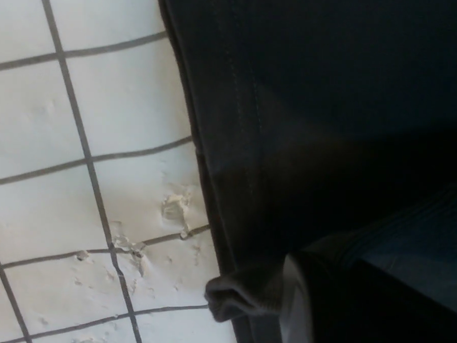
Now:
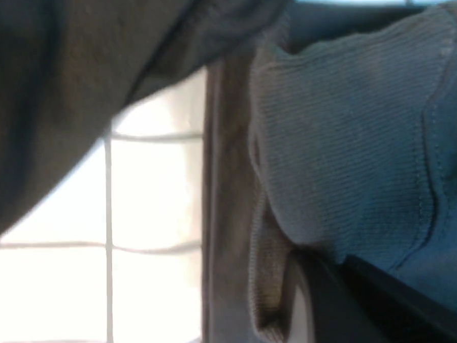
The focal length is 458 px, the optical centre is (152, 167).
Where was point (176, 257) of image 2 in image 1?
out of view
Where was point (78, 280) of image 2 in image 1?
out of view
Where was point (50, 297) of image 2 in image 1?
out of view
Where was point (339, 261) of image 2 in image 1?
on the gripper
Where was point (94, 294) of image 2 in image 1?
out of view
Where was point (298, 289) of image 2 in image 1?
on the gripper
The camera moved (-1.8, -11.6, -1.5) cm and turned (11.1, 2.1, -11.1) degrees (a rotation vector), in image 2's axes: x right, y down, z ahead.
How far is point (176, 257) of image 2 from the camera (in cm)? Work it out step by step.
Same point in image 1: out of view, so can't triangulate
Depth by eye ≈ 15.2 cm
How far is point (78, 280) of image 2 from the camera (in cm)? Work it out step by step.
Same point in image 1: out of view, so can't triangulate
Depth by eye ≈ 15.4 cm
